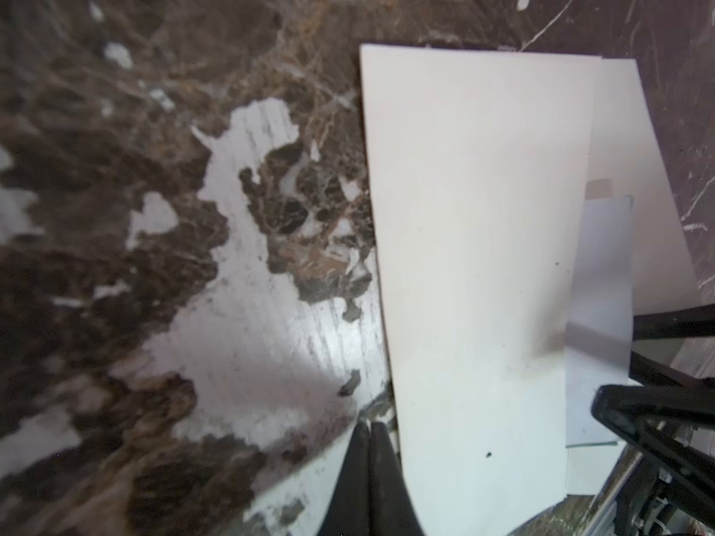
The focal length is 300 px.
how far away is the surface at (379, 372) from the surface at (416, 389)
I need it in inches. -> 0.8in
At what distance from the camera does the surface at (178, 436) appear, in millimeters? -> 76mm
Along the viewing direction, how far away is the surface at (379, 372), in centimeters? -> 10.5cm
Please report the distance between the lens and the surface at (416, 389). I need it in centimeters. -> 11.4cm
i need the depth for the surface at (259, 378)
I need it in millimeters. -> 84mm
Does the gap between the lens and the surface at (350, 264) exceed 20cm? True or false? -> false
